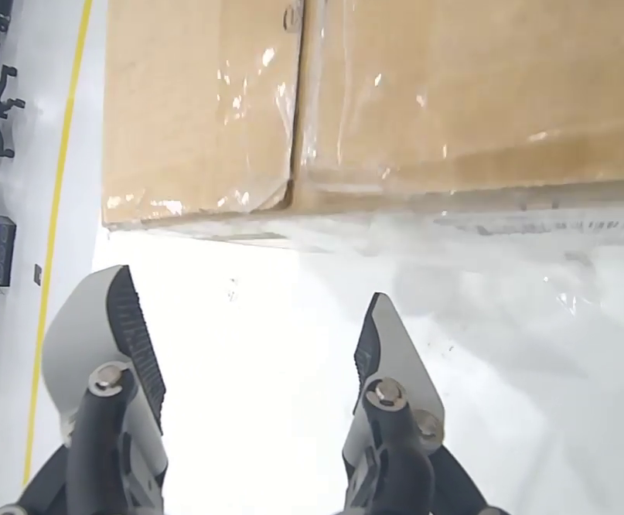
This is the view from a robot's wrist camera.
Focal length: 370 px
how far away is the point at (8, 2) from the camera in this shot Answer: 262.3 cm
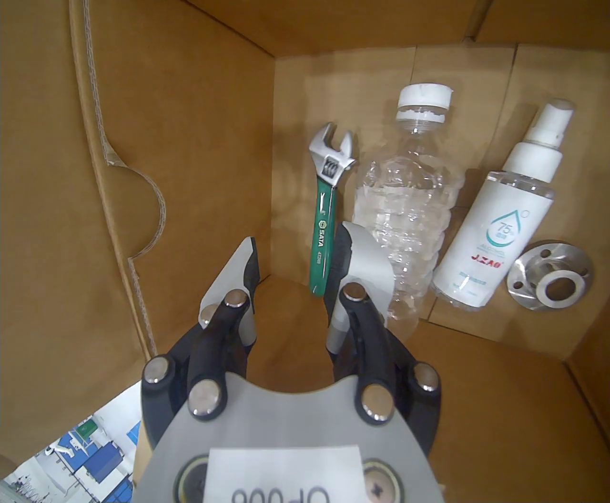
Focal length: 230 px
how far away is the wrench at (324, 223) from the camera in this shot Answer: 20.5 cm
